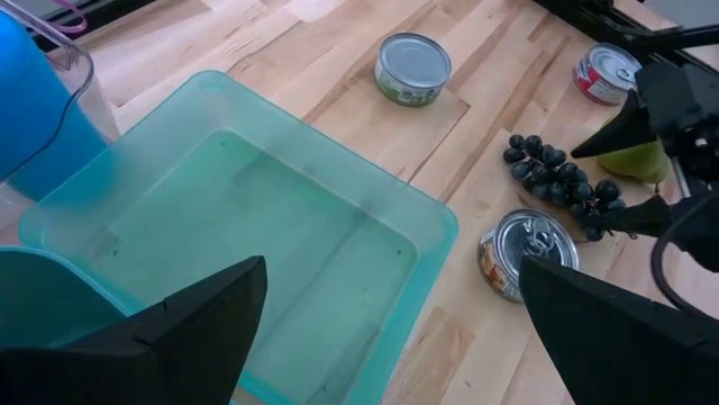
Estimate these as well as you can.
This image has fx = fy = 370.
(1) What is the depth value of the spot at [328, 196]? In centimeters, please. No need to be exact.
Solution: 35 centimeters
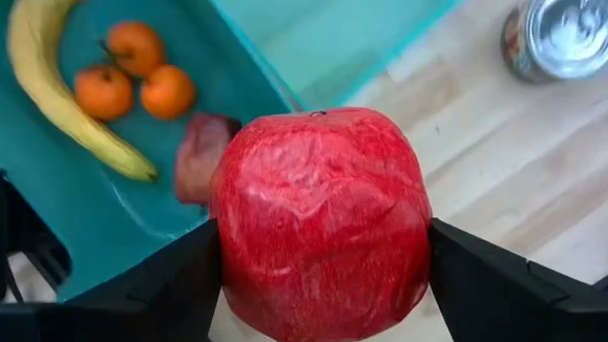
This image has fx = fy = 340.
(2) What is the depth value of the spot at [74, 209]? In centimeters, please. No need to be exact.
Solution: 26 centimeters
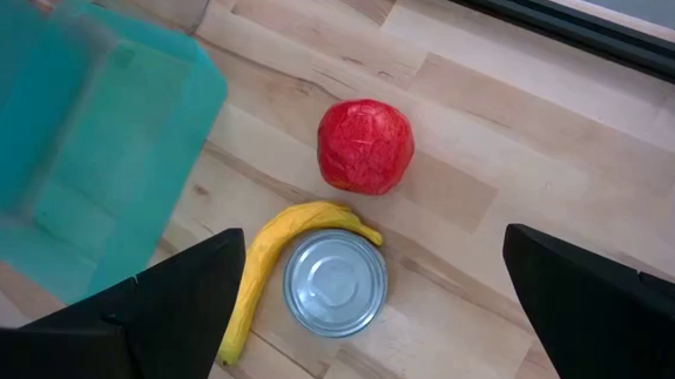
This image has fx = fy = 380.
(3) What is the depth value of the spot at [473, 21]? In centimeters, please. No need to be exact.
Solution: 35 centimeters
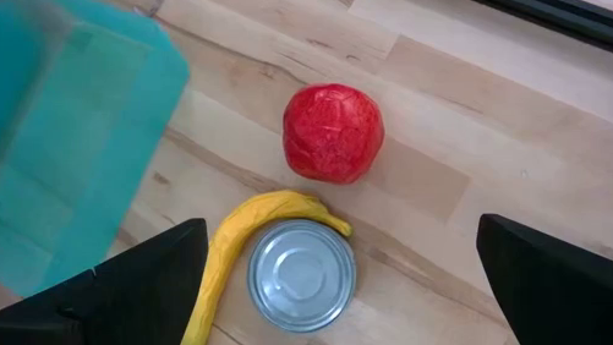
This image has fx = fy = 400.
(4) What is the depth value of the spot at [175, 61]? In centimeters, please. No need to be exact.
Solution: 37 centimeters
